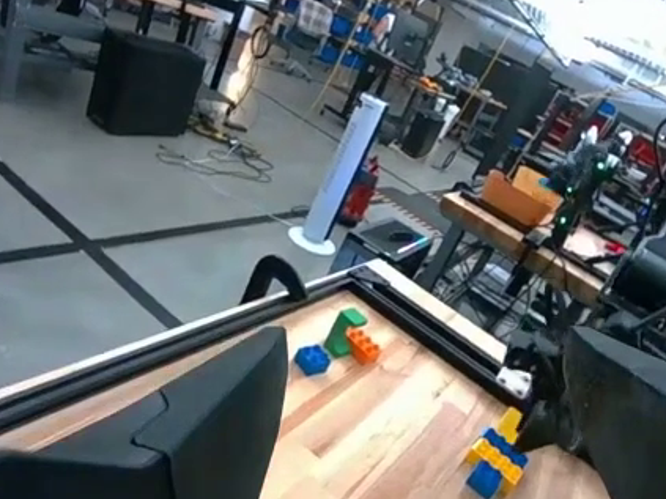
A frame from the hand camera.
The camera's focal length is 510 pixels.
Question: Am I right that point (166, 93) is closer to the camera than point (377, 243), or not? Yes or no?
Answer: no

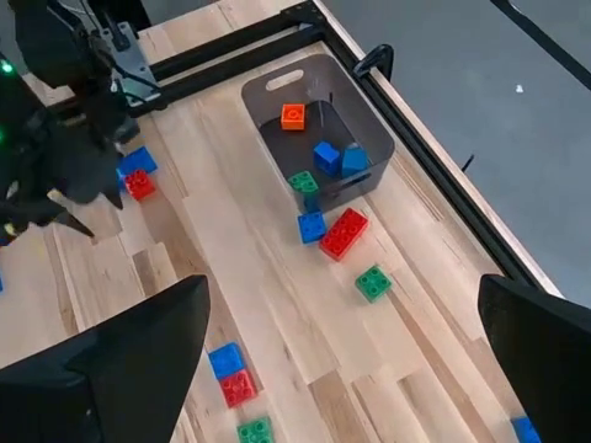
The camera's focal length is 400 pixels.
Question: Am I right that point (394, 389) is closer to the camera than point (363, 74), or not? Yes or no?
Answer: yes

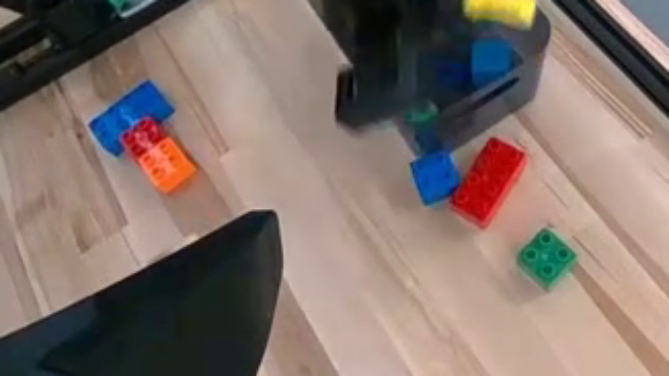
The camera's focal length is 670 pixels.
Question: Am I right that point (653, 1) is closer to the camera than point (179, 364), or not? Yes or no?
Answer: no

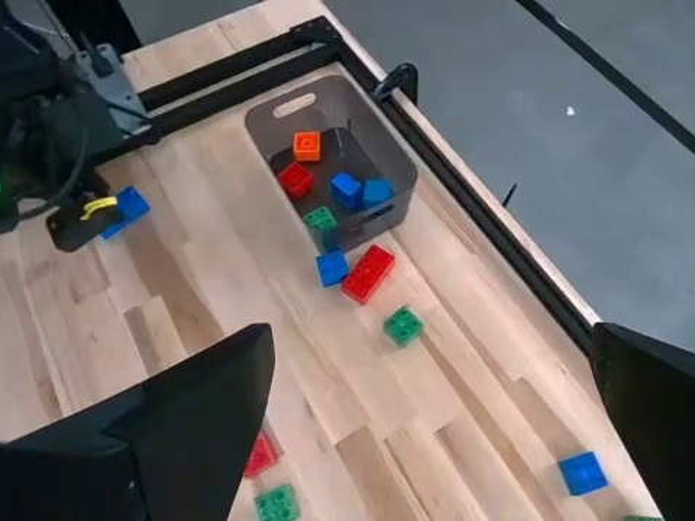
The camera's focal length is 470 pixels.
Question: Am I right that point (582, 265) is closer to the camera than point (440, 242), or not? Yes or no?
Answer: no

